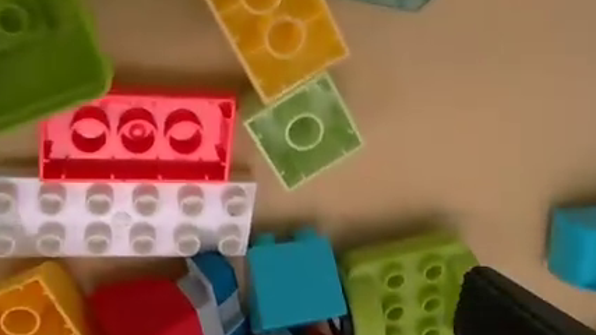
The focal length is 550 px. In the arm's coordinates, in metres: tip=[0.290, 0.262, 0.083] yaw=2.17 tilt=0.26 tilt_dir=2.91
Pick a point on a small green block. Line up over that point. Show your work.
Small green block: at (303, 130)
Where the gripper would land: (167, 128)
Offset right in the picture ≈ 0.045 m
Offset up in the picture ≈ 0.000 m
Picture right, in the arm's axes = (cos(yaw), sin(yaw)) = (cos(2.17), sin(2.17)) = (-0.564, 0.826)
Picture up, in the arm's axes = (-sin(yaw), cos(yaw)) = (-0.826, -0.564)
Move = offset right * picture right + offset up * picture up = 0.045 * (-0.564, 0.826) + 0.000 * (-0.826, -0.564) = (-0.025, 0.037) m
Goal = tip + move = (0.290, 0.262) + (-0.025, 0.037) = (0.265, 0.299) m
Distance to move = sqrt((-0.025)^2 + 0.037^2) = 0.045 m
Lined up already (within 0.02 m)? 0.045 >= 0.02, so no
